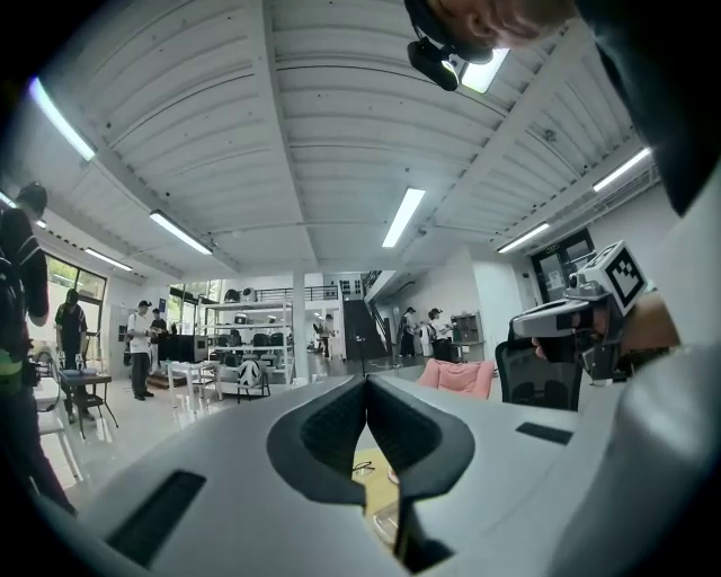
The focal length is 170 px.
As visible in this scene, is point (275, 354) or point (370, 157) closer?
point (370, 157)

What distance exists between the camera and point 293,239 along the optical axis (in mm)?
2816

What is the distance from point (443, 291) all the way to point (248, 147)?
4384 millimetres

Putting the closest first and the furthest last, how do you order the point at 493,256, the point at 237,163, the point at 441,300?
1. the point at 237,163
2. the point at 493,256
3. the point at 441,300

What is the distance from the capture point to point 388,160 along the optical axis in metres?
1.521

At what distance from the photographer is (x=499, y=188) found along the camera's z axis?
1.763 meters

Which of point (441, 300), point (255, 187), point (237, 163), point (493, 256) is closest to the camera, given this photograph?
point (237, 163)

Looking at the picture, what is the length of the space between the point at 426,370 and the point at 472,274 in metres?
2.475

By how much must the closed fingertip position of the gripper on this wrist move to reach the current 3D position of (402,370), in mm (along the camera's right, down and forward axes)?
(865, 1654, 3233)

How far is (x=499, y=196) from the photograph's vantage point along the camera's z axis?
190.8 centimetres

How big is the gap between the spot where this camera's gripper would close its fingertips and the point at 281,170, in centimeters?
187.0

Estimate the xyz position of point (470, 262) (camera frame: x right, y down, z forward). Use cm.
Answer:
(220.8, -55.9, 308.6)

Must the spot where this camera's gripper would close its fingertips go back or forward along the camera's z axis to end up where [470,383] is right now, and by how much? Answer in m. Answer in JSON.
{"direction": "forward", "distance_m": 0.990}

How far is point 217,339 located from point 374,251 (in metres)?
3.634

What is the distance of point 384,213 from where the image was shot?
93.32 inches

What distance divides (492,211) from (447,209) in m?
1.005

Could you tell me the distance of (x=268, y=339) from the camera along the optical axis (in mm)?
2879

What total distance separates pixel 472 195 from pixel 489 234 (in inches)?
54.47

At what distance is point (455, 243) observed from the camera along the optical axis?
10.671 feet

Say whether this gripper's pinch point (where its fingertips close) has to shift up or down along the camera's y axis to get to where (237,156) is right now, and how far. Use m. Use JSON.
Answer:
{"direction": "up", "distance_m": 1.367}

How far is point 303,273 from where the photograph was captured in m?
3.554

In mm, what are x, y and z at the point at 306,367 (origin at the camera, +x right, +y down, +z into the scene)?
(-1069, 1547, 3092)

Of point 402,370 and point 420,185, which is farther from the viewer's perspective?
point 402,370

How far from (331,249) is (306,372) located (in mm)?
2481

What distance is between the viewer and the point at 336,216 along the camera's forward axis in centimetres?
237.5

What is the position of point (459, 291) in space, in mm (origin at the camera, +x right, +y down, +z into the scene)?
(2139, 40, 3430)

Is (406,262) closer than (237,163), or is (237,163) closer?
(237,163)
